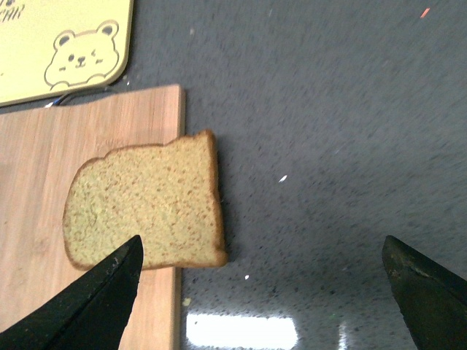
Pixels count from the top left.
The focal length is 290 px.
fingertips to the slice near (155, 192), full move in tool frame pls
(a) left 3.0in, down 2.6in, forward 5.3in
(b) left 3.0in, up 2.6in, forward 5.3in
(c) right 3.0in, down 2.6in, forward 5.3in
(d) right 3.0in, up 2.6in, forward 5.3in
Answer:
a
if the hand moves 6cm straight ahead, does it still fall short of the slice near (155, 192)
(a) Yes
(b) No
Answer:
a
